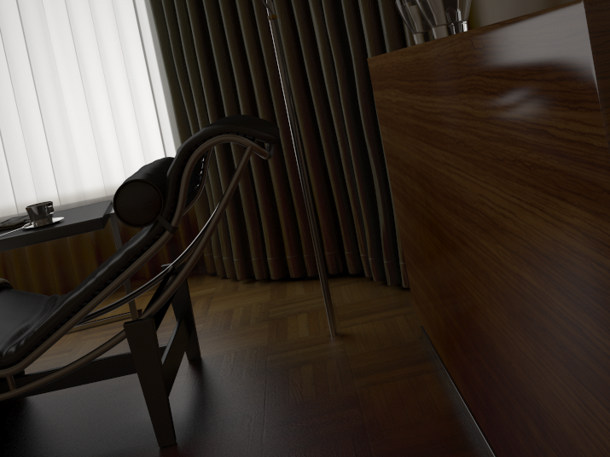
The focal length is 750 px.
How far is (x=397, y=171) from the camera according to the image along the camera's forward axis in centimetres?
212

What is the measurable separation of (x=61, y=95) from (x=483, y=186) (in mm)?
3001

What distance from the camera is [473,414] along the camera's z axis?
181 cm

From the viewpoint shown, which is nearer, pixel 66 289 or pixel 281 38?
pixel 281 38

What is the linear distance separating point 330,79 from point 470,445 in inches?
65.3

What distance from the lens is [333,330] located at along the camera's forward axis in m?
2.62

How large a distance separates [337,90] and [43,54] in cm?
159

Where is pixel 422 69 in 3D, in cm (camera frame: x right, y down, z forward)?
(23, -30, 141)

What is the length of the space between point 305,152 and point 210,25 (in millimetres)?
712

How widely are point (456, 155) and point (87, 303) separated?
1163 millimetres

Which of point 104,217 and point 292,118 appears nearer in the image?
point 292,118

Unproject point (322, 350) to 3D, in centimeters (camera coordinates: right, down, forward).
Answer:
(6, 39, 251)

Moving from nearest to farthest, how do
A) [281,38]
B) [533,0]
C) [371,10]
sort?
1. [533,0]
2. [371,10]
3. [281,38]

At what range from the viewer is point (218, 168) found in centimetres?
346

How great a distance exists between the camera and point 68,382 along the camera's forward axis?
7.78 feet

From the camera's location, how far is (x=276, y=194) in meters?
3.32

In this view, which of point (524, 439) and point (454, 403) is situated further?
point (454, 403)

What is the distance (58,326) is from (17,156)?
196 centimetres

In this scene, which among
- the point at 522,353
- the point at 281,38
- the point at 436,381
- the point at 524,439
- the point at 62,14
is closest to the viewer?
the point at 522,353

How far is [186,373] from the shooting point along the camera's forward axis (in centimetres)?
258

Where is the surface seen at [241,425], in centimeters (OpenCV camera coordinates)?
(-17, 52, 211)

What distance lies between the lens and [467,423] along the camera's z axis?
6.06 feet

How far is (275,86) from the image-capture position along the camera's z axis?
3.17 meters
